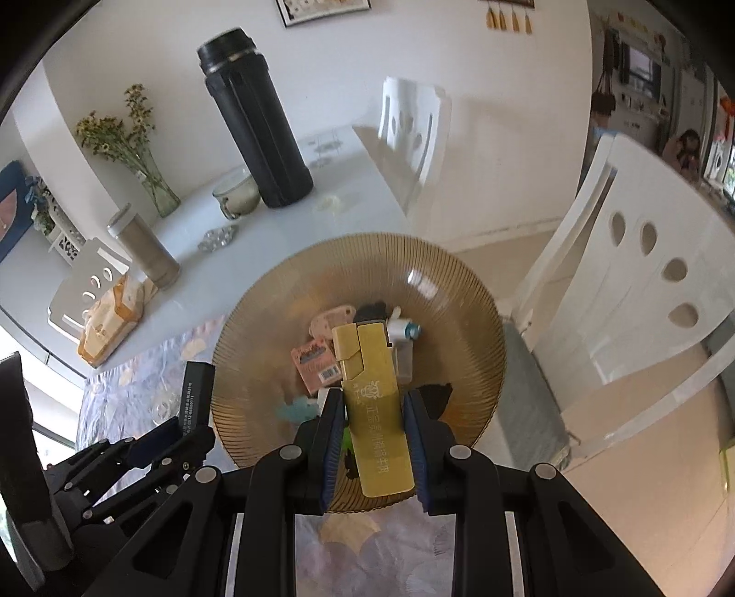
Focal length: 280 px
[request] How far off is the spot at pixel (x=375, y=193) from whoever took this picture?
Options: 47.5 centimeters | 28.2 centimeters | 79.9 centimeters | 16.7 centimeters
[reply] 47.5 centimeters
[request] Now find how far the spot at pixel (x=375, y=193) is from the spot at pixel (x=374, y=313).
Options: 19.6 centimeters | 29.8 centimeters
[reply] 29.8 centimeters
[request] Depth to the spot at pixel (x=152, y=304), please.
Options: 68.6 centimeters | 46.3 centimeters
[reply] 46.3 centimeters
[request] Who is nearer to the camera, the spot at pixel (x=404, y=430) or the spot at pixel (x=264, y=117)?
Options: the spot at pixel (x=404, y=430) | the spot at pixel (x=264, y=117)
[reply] the spot at pixel (x=404, y=430)
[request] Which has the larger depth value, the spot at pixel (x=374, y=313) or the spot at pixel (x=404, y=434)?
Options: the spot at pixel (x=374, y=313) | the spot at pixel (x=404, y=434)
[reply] the spot at pixel (x=374, y=313)
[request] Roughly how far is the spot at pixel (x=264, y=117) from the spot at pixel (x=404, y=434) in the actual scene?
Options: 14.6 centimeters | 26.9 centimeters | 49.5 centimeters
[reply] 49.5 centimeters
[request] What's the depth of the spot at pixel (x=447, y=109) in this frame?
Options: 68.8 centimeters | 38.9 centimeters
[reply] 38.9 centimeters
